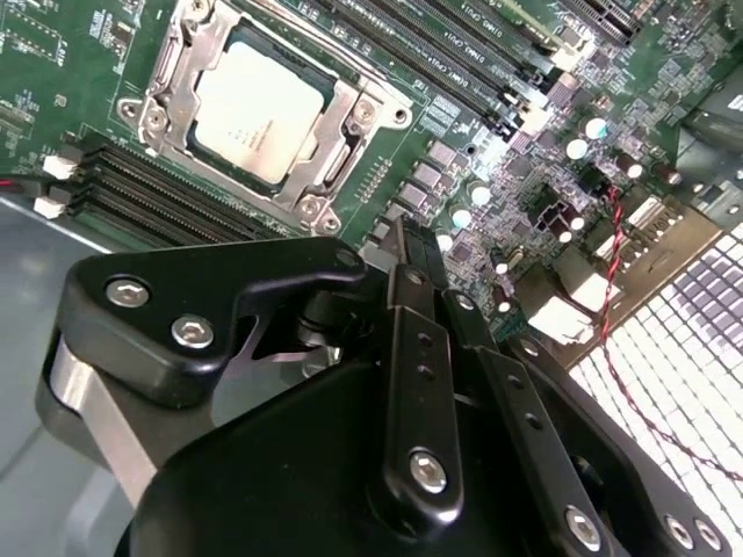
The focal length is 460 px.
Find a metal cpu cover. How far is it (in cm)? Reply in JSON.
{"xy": [297, 142], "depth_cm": 18.0}
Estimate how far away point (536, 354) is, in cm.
11.9
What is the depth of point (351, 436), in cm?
7.2
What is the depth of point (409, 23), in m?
0.162
